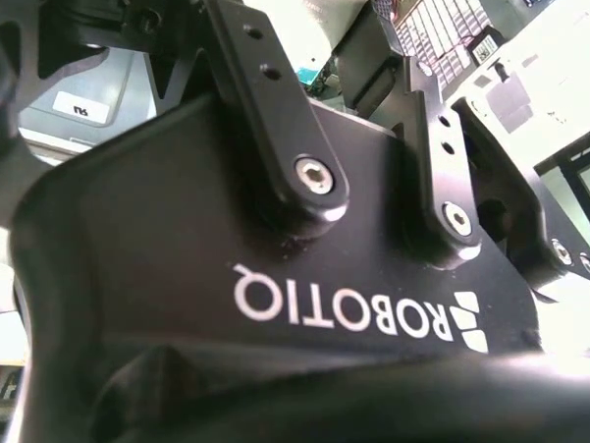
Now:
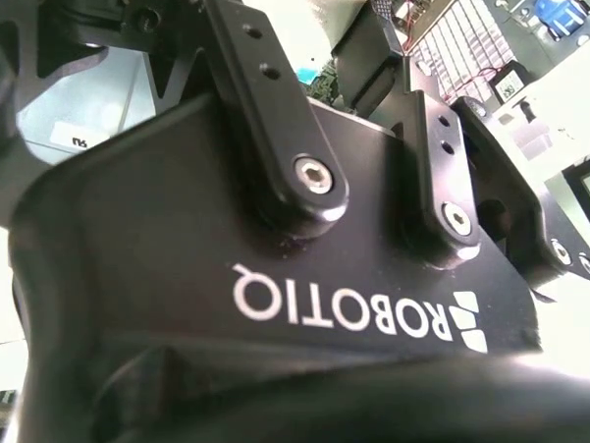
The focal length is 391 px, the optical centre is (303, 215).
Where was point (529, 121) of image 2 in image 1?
[503, 81]
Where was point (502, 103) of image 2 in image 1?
[478, 66]
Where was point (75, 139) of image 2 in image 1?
[76, 108]
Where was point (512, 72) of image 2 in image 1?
[488, 36]
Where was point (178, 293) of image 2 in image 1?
on the gripper
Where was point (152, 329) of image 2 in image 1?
on the gripper
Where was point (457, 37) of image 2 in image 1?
[441, 12]
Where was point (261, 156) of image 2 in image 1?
moved
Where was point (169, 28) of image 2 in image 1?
on the gripper
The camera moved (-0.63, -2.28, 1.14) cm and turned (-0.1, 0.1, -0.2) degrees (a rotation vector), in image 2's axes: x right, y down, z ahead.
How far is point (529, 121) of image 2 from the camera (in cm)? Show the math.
Same point in image 1: (503, 81)
Lens distortion: small
With the camera's turn undone = (503, 81) rotated by (0.1, -0.1, 0.2) degrees = (503, 81)
Disparity in y = 81 - 121 = -40 px
Pixels from centre = 81 - 215 = -134 px
Depth = (focal length × move down - pixels from centre × move ahead) / disparity = (391 × (-2.28) - (-134) × 1.14) / (-40) = (-891.48 - (-152.76)) / (-40) = -738.72 / (-40) = 18.5 cm
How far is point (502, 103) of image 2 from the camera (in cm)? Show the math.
Same point in image 1: (478, 66)
Lens distortion: small
With the camera's turn undone = (478, 66) rotated by (0.1, -0.1, 0.2) degrees = (478, 66)
Disparity in y = 66 - 103 = -37 px
Pixels from centre = 66 - 215 = -149 px
Depth = (focal length × move down - pixels from centre × move ahead) / disparity = (391 × (-2.28) - (-149) × 1.14) / (-37) = (-891.48 - (-169.86)) / (-37) = -721.62 / (-37) = 19.5 cm
